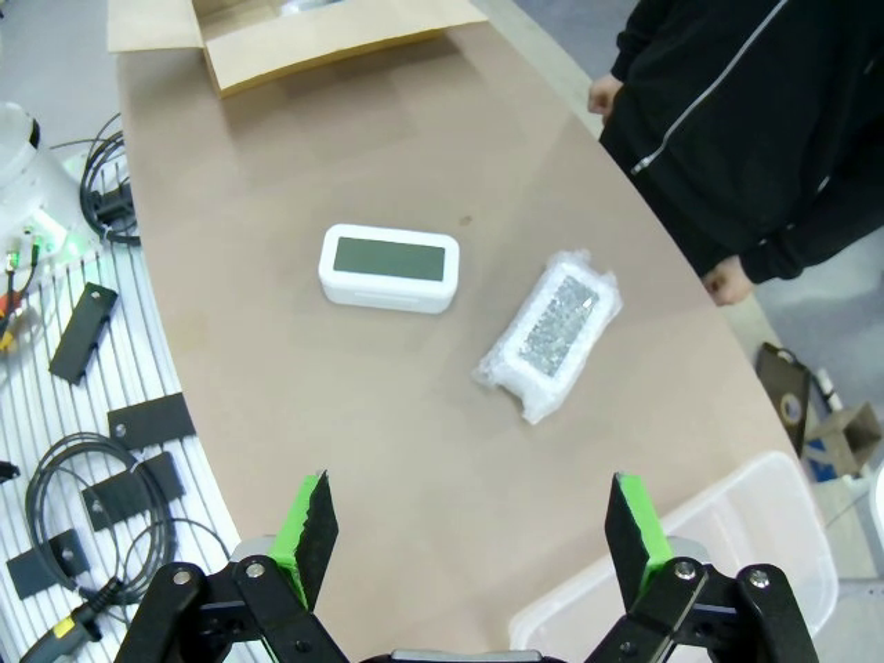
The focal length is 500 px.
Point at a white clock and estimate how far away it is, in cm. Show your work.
Position in the image: (390, 267)
Edge pixels: (319, 261), (458, 276)
Apparent span = √((458 - 319)² + (276 - 261)²) = 140 px
Real span ≈ 13.7 cm
Depth = focal length · real span / apparent span = 500 · 13.7 / 140 = 48.9 cm
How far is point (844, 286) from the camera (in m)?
1.81
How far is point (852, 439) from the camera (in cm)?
144.3
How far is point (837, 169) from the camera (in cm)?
47.8
